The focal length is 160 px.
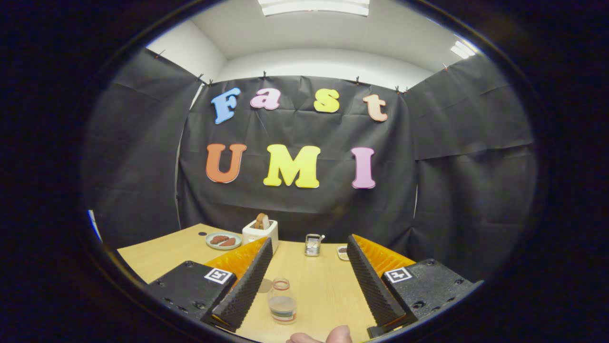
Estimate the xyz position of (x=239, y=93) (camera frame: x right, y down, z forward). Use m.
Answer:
(-0.612, -0.852, 1.081)

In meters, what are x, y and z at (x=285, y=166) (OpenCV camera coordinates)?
(-0.147, -0.080, 0.970)

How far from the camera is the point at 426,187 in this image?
81.7 cm

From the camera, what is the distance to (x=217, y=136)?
1038 millimetres

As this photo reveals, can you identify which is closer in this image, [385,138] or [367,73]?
[385,138]

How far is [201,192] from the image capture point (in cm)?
95.6

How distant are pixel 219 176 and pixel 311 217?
0.714 metres

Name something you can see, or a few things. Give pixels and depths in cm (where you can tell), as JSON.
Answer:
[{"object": "small clear bottle", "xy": [281, 301]}, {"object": "white toaster", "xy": [259, 232], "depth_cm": 57.3}, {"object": "small dish", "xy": [343, 252]}, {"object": "small metal container", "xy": [312, 245], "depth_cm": 65.9}, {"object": "wooden table", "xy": [328, 285], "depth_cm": 39.4}, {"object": "green plate", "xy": [223, 239], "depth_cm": 68.5}]

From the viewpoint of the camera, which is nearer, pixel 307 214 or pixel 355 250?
pixel 355 250

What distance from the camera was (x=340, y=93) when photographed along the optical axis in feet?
3.426

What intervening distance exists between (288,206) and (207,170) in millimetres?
682

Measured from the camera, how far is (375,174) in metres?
0.929

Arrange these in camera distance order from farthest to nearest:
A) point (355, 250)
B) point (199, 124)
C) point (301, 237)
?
1. point (199, 124)
2. point (301, 237)
3. point (355, 250)

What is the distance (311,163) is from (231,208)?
62.8 cm

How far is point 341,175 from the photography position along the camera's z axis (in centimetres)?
93.8

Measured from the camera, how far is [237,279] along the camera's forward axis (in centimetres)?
7.0

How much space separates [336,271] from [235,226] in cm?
73.4

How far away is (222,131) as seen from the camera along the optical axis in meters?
1.044
